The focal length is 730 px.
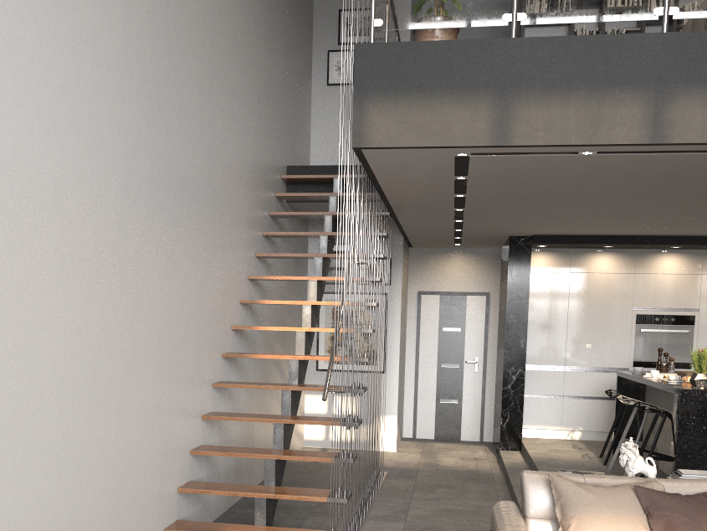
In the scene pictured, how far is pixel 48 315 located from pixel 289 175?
4.72 meters

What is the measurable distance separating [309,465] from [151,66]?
4.80 m

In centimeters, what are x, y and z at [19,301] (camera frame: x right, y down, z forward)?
(-142, 15, 310)

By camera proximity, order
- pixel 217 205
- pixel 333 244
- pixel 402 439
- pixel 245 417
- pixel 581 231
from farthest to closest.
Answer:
pixel 402 439 → pixel 581 231 → pixel 333 244 → pixel 217 205 → pixel 245 417

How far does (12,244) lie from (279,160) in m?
4.83

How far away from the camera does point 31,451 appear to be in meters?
3.11

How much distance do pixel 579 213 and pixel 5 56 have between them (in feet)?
17.0

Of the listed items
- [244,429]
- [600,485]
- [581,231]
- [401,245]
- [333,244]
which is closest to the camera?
[600,485]

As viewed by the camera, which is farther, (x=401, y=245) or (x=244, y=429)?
(x=401, y=245)

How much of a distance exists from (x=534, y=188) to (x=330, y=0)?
480cm

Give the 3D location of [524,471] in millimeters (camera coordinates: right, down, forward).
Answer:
(940, 1123, 3920)

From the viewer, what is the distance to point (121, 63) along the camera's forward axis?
164 inches

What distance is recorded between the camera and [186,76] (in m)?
5.15

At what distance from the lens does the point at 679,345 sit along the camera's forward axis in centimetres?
871

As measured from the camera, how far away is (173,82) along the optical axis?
491 centimetres

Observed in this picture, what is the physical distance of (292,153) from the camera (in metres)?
8.37

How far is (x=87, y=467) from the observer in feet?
11.8

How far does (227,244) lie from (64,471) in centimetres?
290

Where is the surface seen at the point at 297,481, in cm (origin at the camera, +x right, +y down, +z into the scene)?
(-56, 214, 709)

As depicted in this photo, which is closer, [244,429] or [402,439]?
[244,429]

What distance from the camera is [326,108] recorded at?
939 centimetres

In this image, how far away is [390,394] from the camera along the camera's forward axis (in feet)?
29.5

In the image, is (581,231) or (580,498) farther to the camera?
(581,231)
